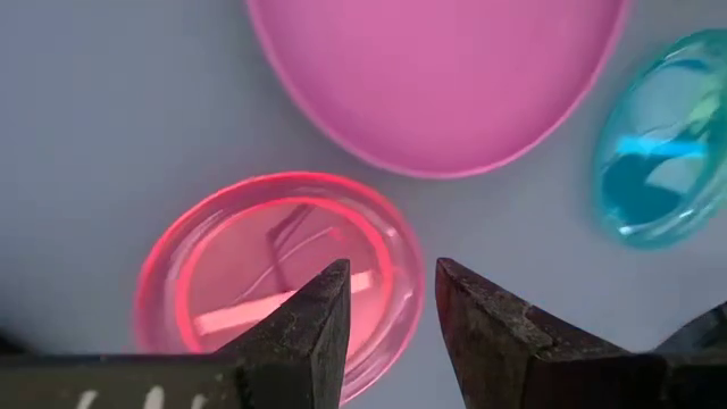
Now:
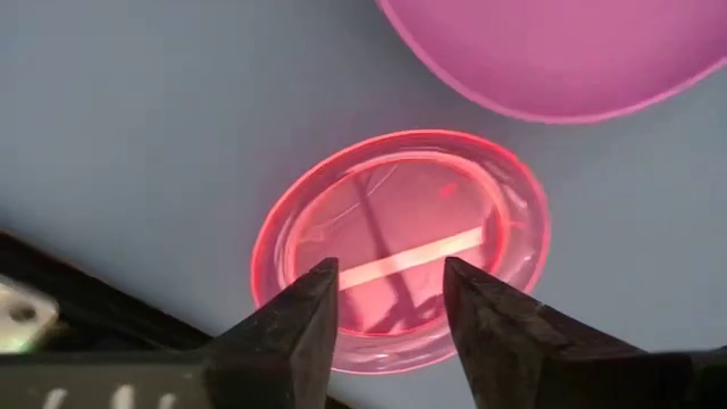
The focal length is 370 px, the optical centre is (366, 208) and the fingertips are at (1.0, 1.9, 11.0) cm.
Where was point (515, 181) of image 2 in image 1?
[393, 229]
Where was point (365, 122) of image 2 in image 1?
[265, 162]
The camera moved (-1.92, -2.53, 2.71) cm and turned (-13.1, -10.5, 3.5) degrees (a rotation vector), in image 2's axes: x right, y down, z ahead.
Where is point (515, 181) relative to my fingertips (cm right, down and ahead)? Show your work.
In image 1: (393, 229)
Lens distortion: small
Corrected for the turn = (393, 229) rotated by (13.1, 10.5, -3.5) degrees = (463, 139)
Shift in x = 463 - 515 = -52 px
Pixels from centre = 463 - 366 = 97 px
Depth = (focal length × move right - pixels from centre × move ahead) / shift = (370 × (-1.92) - 97 × 2.71) / (-52) = (-710.4 - 262.87) / (-52) = -973.27 / (-52) = 18.7 cm
Right of the camera = (x - centre x) × depth / focal length = (515 - 366) × 18.7 / 370 = 7.5 cm
Down from the camera = (y - centre y) × depth / focal length = (181 - 208) × 18.7 / 370 = -1.4 cm
Offset = (right, down, depth) - fingertips = (7.5, -1.4, 18.7) - (1.0, 1.9, 11.0) = (6.5, -3.3, 7.7) cm
Would closing now pinch that exact spot? no
